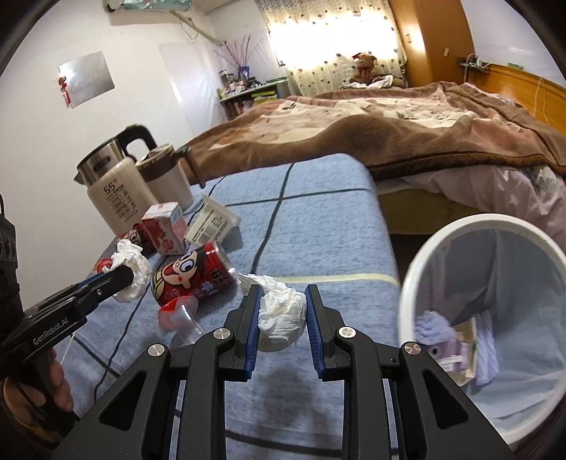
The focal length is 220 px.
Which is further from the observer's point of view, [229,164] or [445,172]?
[229,164]

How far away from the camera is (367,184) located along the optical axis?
307 millimetres

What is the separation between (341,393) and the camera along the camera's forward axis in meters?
0.122

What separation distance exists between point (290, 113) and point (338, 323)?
4.404 feet

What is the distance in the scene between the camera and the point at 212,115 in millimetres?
1997

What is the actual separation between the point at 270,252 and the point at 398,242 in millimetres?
479

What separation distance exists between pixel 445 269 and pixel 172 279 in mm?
298

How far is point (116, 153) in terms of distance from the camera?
327 millimetres

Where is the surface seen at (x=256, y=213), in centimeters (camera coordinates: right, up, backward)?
(-3.7, 3.6, -31.7)

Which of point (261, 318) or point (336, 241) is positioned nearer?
point (261, 318)

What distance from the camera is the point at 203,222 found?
253 mm

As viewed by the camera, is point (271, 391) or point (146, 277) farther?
point (146, 277)

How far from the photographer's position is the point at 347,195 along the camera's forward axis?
29.5 cm

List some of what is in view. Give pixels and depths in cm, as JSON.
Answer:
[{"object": "white bin", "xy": [410, 283], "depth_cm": 16.4}]

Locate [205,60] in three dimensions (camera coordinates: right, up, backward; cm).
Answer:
(-86.5, 201.3, -173.7)

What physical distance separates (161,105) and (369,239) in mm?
1919

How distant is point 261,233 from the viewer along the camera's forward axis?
28.1 cm

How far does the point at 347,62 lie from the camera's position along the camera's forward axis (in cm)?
179.7
